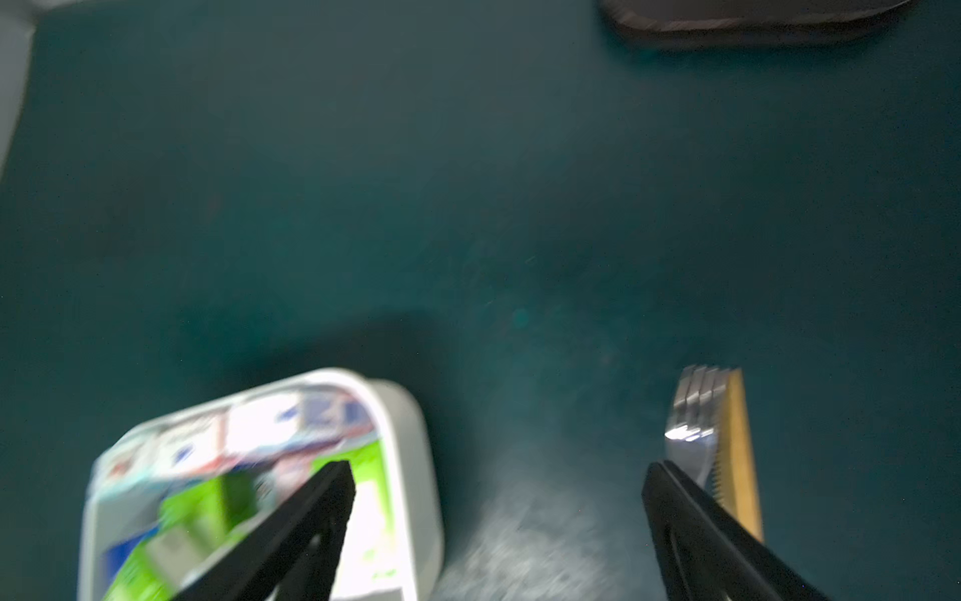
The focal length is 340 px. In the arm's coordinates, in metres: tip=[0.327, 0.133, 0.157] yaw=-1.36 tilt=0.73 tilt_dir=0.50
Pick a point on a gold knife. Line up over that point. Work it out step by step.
Gold knife: at (737, 441)
Where the gripper would land: (546, 426)
Error right in the picture ≈ 0.117 m
Error up in the picture ≈ -0.005 m
Picture right, in the arm's axes = (cos(yaw), sin(yaw)) = (cos(-1.36), sin(-1.36)) = (0.209, -0.978)
Picture up, in the arm's axes = (-sin(yaw), cos(yaw)) = (0.978, 0.209)
Move = error right · picture right + error up · picture up = 0.117 · (0.209, -0.978) + (-0.005) · (0.978, 0.209) = (0.020, -0.115) m
Goal = tip + move = (0.327, 0.133) + (0.020, -0.115) = (0.347, 0.018) m
Length of the move = √(0.020² + (-0.115)²) = 0.117 m
Lined up before moving (within 0.02 m)? 0.117 ≥ 0.02, so no
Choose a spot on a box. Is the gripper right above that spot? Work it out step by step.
Box: at (414, 441)
Where the gripper would land: (546, 426)
Error right in the picture ≈ -0.083 m
Error up in the picture ≈ -0.008 m
Picture right, in the arm's axes = (cos(yaw), sin(yaw)) = (cos(-1.36), sin(-1.36)) = (0.209, -0.978)
Picture up, in the arm's axes = (-sin(yaw), cos(yaw)) = (0.978, 0.209)
Move = error right · picture right + error up · picture up = -0.083 · (0.209, -0.978) + (-0.008) · (0.978, 0.209) = (-0.025, 0.080) m
Goal = tip + move = (0.327, 0.133) + (-0.025, 0.080) = (0.302, 0.213) m
Length of the move = √((-0.025)² + 0.080²) = 0.084 m
Lined up (within 0.02 m)? 0.084 ≥ 0.02, so no
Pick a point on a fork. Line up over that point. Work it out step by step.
Fork: at (694, 416)
Where the gripper would land: (546, 426)
Error right in the picture ≈ 0.095 m
Error up in the picture ≈ 0.008 m
Picture right, in the arm's axes = (cos(yaw), sin(yaw)) = (cos(-1.36), sin(-1.36)) = (0.209, -0.978)
Picture up, in the arm's axes = (-sin(yaw), cos(yaw)) = (0.978, 0.209)
Move = error right · picture right + error up · picture up = 0.095 · (0.209, -0.978) + 0.008 · (0.978, 0.209) = (0.028, -0.091) m
Goal = tip + move = (0.327, 0.133) + (0.028, -0.091) = (0.355, 0.042) m
Length of the move = √(0.028² + (-0.091)²) = 0.095 m
Lined up before moving (within 0.02 m)? 0.095 ≥ 0.02, so no
